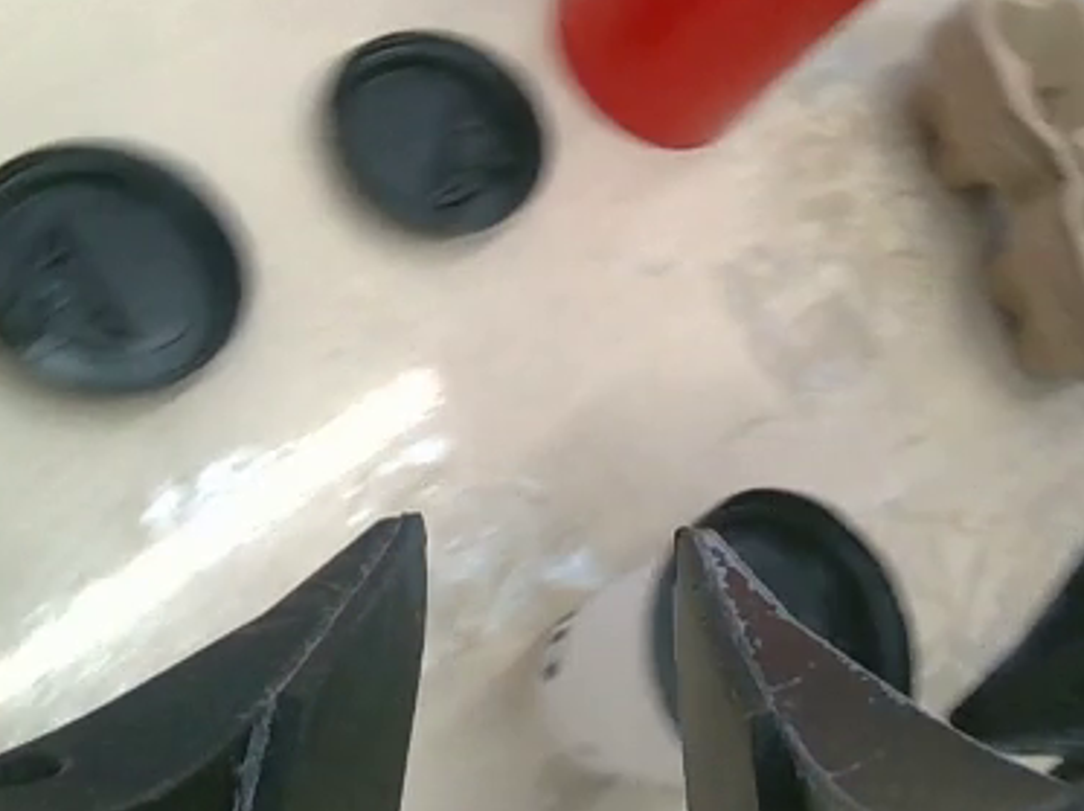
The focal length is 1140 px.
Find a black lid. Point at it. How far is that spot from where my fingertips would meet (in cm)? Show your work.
Where the fingertips would meet: pixel (545, 542), depth ≈ 14.8 cm
Black lid: pixel (103, 265), depth ≈ 38.6 cm
Ahead = object depth - fingertip depth = 38.6 - 14.8 = 23.8 cm
Right of the fingertips ≈ -16.5 cm
Down from the fingertips ≈ -5.5 cm
Total distance = √(ahead² + right² + down²) = √(23.8² + (-16.5)² + (-5.5)²) = 29.5 cm
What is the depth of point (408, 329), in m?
0.44
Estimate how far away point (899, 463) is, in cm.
53.7
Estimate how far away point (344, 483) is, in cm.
40.6
